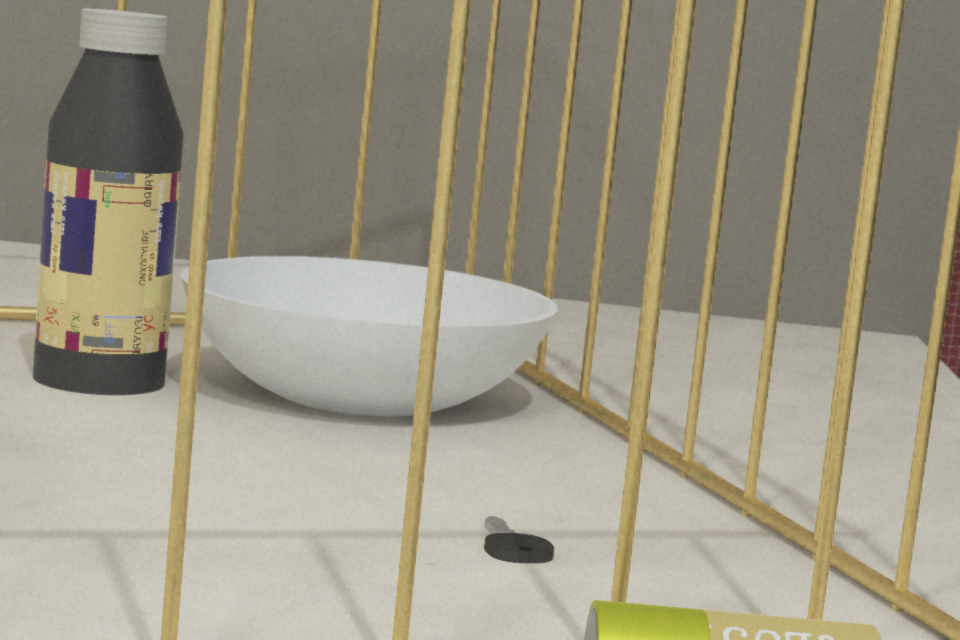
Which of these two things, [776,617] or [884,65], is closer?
[776,617]

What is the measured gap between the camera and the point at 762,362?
64.8 cm

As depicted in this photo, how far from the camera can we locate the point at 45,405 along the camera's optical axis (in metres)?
0.71

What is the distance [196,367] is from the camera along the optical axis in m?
0.44

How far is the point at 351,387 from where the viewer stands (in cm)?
71.7

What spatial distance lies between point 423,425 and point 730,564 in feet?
0.55

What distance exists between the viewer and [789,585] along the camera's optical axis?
585mm

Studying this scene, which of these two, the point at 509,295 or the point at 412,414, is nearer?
the point at 412,414

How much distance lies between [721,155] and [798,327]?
0.37 meters

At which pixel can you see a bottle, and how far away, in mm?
(110,214), 721 mm

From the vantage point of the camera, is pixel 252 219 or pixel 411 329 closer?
pixel 411 329

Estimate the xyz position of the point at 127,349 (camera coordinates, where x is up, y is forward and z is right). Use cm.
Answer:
(-1.0, 73.3, -12.5)

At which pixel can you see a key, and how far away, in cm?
[515, 544], 58.6 cm

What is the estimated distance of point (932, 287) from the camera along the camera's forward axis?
3.407ft

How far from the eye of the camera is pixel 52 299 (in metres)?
0.73

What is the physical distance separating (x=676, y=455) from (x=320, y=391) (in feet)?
0.41

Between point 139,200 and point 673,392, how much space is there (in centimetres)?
24.0

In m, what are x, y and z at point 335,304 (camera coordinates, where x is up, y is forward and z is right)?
(0.006, 0.825, -0.058)

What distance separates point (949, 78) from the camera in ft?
3.35
